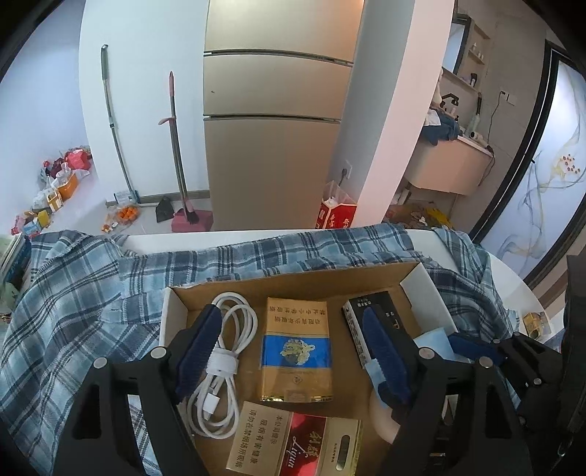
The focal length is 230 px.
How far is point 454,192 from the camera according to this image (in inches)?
49.81

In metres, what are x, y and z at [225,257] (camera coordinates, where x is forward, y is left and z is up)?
(0.234, 0.073, -0.012)

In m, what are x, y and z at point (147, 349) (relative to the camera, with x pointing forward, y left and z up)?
(0.151, 0.126, -0.089)

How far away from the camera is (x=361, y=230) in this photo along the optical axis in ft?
0.98

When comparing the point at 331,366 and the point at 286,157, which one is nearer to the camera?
the point at 331,366

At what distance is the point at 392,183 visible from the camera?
1147 millimetres

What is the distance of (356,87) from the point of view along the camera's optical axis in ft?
3.33

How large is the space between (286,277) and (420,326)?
15.4 centimetres

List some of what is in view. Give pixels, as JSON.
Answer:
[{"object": "coiled white cable", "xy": [223, 363]}]

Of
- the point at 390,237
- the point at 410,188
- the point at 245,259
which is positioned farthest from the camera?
the point at 410,188

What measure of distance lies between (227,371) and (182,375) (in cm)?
8.8

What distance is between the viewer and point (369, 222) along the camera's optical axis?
1.35 metres

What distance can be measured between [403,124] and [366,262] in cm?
97.6

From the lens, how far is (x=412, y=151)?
991mm

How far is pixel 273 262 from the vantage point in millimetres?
238

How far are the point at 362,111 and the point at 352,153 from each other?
263mm

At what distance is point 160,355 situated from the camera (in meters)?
0.07

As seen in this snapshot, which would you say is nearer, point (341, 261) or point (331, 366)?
point (331, 366)
